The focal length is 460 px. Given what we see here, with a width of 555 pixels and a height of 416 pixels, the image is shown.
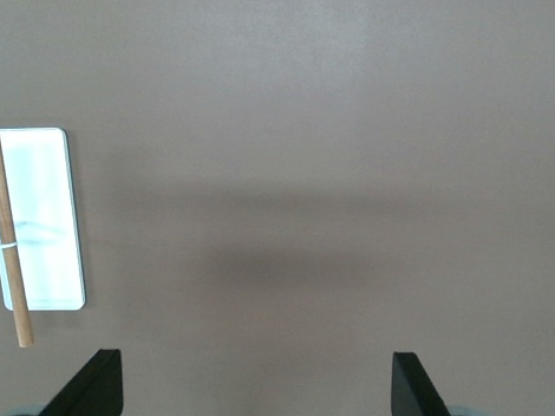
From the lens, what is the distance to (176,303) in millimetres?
619

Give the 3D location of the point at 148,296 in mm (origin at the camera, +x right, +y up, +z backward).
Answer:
(-172, -117, -618)

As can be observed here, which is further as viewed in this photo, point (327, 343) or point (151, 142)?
point (327, 343)

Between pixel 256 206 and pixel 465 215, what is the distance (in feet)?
0.865

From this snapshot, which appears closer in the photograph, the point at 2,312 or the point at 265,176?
the point at 265,176

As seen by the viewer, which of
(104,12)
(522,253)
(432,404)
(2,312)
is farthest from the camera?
(2,312)

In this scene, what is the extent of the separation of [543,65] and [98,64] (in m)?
0.528

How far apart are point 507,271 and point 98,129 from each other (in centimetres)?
54.8

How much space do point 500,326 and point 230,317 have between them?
0.360m

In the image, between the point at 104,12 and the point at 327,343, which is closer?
the point at 104,12

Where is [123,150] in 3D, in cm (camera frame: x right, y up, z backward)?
(-19.1, 7.1, -56.9)

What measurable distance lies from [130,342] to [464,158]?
0.501m

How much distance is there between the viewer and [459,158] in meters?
0.553

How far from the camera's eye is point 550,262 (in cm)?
58.2

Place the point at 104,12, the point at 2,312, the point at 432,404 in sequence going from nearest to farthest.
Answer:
1. the point at 432,404
2. the point at 104,12
3. the point at 2,312

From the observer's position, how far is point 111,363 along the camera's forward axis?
146 mm

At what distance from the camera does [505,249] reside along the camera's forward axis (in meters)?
0.581

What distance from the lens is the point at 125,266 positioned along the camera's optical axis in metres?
0.609

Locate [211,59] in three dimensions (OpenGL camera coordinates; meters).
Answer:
(-0.078, 0.176, -0.536)

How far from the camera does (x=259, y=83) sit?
0.541m

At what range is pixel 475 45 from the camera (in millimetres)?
519

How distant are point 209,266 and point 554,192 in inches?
17.57

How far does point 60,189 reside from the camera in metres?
0.577
